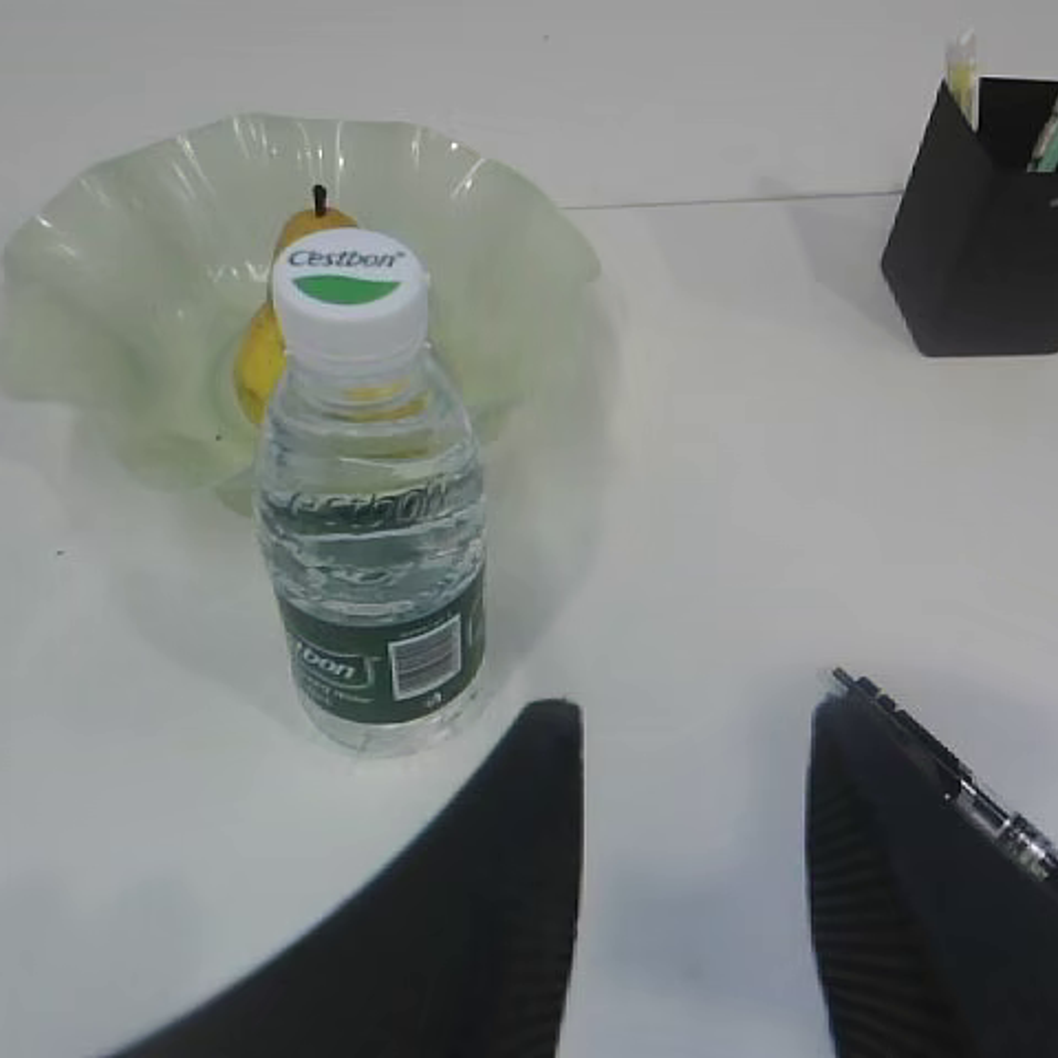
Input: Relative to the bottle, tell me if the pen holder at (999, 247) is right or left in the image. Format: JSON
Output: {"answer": "right"}
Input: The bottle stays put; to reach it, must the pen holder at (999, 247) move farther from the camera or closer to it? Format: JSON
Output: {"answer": "closer"}
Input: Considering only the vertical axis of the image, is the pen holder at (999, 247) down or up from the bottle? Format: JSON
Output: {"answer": "up"}
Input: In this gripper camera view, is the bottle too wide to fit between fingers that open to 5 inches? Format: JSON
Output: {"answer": false}
